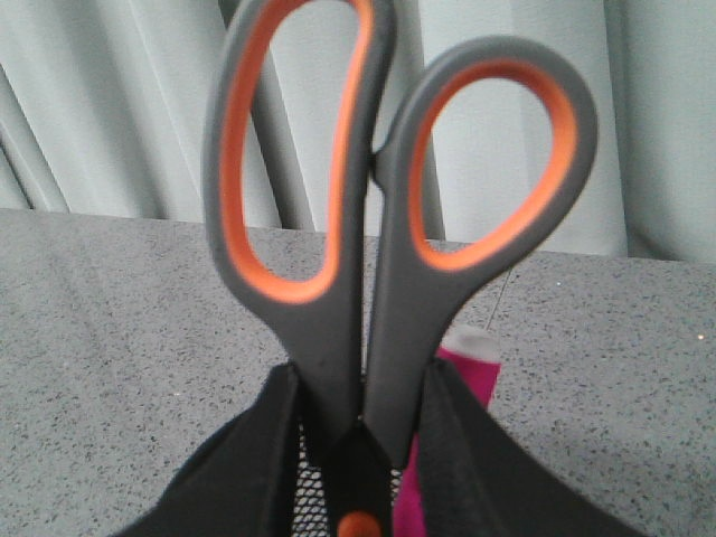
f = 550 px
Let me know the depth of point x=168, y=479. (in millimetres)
It's 259 mm away.
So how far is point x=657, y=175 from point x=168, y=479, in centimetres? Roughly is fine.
That's roughly 36 cm.
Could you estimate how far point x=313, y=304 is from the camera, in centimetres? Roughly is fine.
It's 10 cm away.
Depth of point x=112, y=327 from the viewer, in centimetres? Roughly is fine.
Roughly 39 cm.
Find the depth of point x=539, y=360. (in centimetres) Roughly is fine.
That's 30 cm.
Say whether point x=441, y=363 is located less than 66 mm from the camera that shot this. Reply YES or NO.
NO
